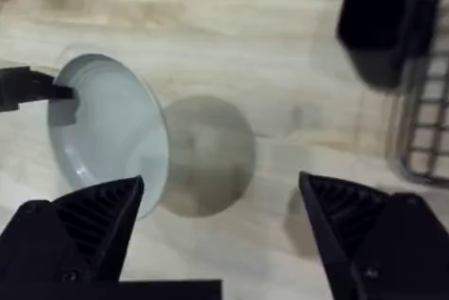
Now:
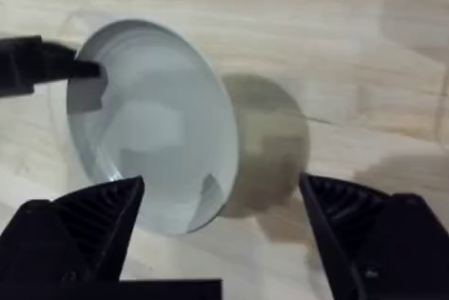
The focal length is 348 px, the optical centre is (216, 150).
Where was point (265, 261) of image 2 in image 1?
[218, 255]
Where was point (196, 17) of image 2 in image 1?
[168, 49]
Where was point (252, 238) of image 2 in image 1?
[208, 236]
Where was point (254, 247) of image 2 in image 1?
[210, 243]
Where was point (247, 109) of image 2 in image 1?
[207, 126]
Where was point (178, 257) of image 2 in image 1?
[148, 253]
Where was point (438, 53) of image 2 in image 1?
[355, 80]
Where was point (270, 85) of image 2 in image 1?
[225, 106]
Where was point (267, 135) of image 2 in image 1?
[222, 148]
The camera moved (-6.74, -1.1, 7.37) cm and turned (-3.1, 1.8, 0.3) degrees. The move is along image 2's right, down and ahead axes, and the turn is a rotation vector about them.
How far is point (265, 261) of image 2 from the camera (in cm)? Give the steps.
Same point in image 1: (218, 255)
Lens distortion: small
Corrected for the turn = (218, 255) rotated by (3.1, -1.8, -0.3) degrees = (208, 235)
Shift in x = 208 − 265 = -57 px
Pixels from centre = 208 − 216 = -8 px
Depth = (focal length × move right − pixels from centre × move ahead) ÷ shift = (348 × (-6.74) − (-8) × 7.37) ÷ (-57) = (-2345.52 − (-58.96)) ÷ (-57) = -2286.56 ÷ (-57) = 40.1 cm
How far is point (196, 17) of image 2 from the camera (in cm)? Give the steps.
Same point in image 1: (168, 49)
Lens distortion: small
Corrected for the turn = (168, 49) rotated by (3.1, -1.8, -0.3) degrees = (155, 28)
Shift in x = 155 − 196 = -41 px
Pixels from centre = 155 − 216 = -61 px
Depth = (focal length × move right − pixels from centre × move ahead) ÷ shift = (348 × (-6.74) − (-61) × 7.37) ÷ (-41) = (-2345.52 − (-449.57)) ÷ (-41) = -1895.95 ÷ (-41) = 46.2 cm
